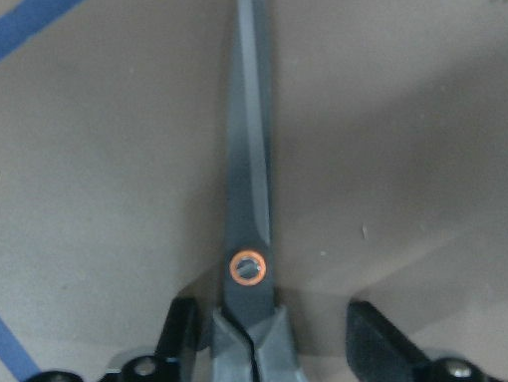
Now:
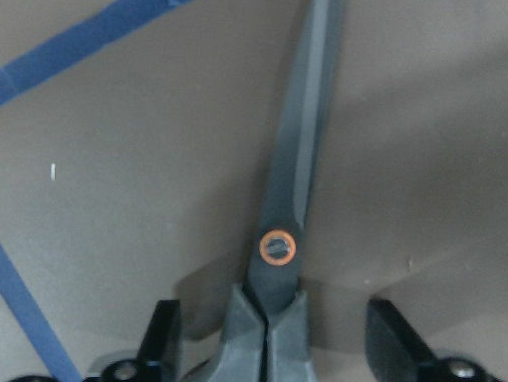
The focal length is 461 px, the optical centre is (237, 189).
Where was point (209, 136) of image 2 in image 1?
[147, 119]
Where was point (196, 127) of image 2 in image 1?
[132, 111]
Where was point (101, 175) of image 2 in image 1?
[42, 171]
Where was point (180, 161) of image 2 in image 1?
[121, 148]
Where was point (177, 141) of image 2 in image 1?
[115, 128]
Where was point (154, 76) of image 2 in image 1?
[84, 63]
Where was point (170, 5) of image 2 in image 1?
out of view
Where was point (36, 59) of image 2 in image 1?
out of view
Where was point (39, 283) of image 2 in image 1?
out of view
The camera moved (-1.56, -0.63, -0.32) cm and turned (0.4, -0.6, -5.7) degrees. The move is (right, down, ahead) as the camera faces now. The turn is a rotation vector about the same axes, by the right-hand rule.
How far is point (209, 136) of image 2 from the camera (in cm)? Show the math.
Same point in image 1: (147, 119)
Lens distortion: small
Without the rotation = (147, 119) rotated by (-0.4, 0.6, 5.7) degrees = (159, 114)
Parallax in x = 159 − 209 = -50 px
Pixels from centre = 159 − 237 = -78 px
Depth = (focal length × move right − pixels from centre × move ahead) ÷ parallax = (461 × (-1.56) − (-78) × (-0.32)) ÷ (-50) = (-719.16 − 24.96) ÷ (-50) = -744.12 ÷ (-50) = 14.9 cm
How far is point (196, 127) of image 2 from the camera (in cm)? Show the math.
Same point in image 1: (132, 111)
Lens distortion: small
Without the rotation = (132, 111) rotated by (-0.4, 0.6, 5.7) degrees = (145, 105)
Parallax in x = 145 − 196 = -51 px
Pixels from centre = 145 − 237 = -92 px
Depth = (focal length × move right − pixels from centre × move ahead) ÷ parallax = (461 × (-1.56) − (-92) × (-0.32)) ÷ (-51) = (-719.16 − 29.44) ÷ (-51) = -748.6 ÷ (-51) = 14.7 cm
